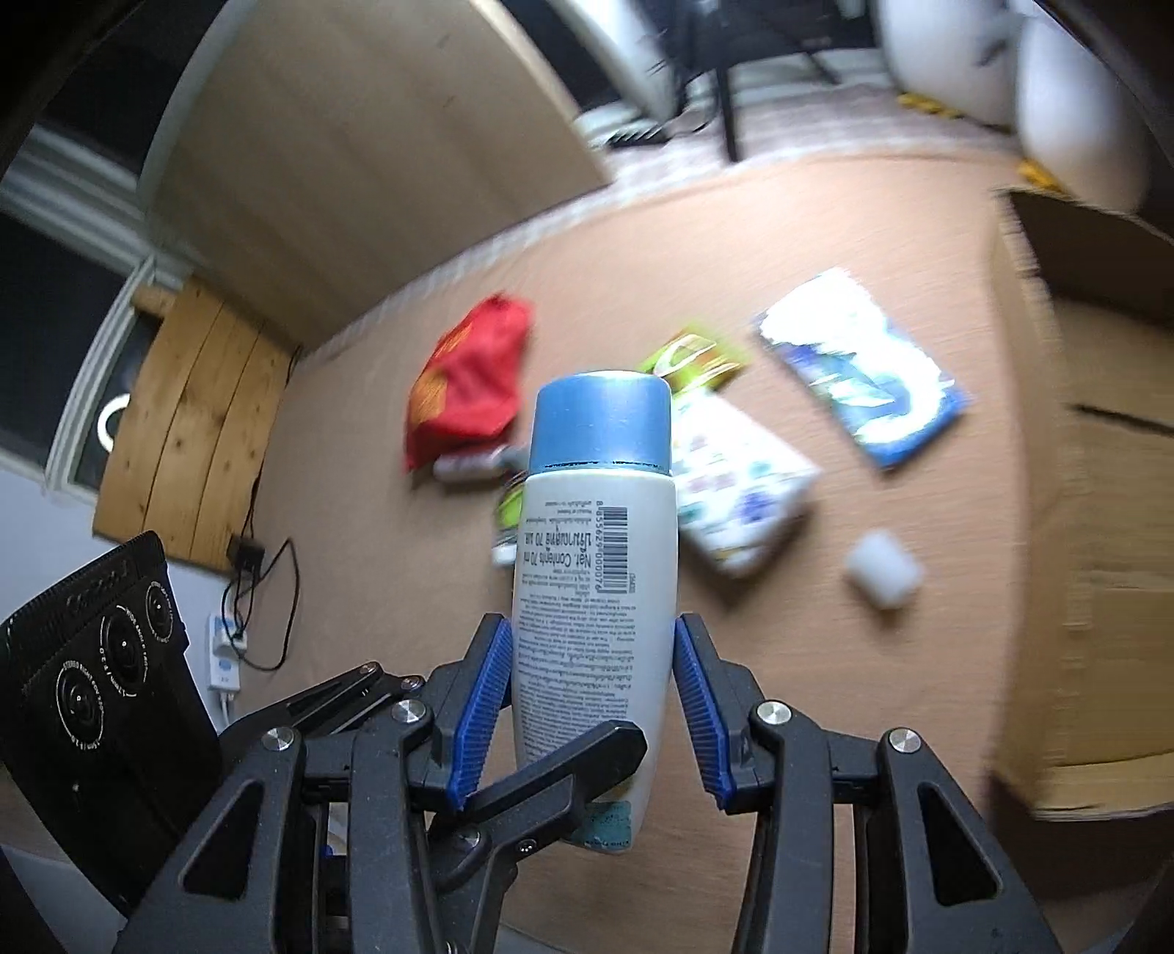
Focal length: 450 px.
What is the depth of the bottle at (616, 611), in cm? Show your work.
True size ~ 4.3 cm
Opposite edges: (513, 605), (677, 615)
Size in pixels = sqrt((677 - 513)**2 + (615 - 605)**2) = 164 px
Distance from the camera = focal length * true size / size in pixels = 450 * 4.3 / 164 = 11.8 cm
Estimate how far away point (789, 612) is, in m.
0.18
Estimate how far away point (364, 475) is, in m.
0.38
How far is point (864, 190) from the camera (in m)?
0.21
